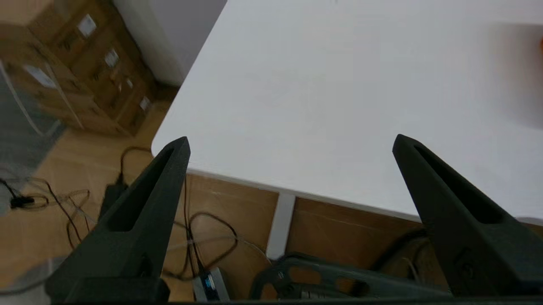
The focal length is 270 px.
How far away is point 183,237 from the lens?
1.048 meters

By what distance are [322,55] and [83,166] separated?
4.191ft

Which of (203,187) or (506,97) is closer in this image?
(506,97)

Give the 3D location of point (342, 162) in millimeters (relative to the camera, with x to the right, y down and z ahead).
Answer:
(84, 7, 340)

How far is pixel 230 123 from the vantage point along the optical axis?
37.5cm

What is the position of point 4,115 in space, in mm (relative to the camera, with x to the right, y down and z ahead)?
(-1283, -193, 1284)

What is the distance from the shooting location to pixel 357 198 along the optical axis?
12.48 inches

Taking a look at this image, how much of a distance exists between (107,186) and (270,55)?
1080mm

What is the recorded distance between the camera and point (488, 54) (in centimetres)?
41.3

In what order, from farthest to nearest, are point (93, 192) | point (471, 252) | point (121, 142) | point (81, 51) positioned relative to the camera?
1. point (121, 142)
2. point (93, 192)
3. point (81, 51)
4. point (471, 252)

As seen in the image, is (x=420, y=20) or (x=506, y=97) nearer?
(x=506, y=97)

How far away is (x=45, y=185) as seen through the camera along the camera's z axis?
1.218 meters

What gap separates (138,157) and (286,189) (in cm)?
112.7

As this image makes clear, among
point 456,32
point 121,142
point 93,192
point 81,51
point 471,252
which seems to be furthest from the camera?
point 121,142

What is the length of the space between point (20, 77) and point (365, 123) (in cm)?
133.0

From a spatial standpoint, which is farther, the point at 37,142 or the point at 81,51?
the point at 37,142

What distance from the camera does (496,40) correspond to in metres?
0.425

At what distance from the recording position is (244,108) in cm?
38.7

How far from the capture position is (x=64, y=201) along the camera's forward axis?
46.25 inches

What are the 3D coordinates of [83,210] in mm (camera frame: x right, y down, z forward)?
(-814, 232, 1150)

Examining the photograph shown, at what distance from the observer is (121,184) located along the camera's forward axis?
1.184 meters

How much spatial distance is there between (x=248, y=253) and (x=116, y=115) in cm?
80.1

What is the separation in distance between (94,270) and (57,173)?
151.8cm
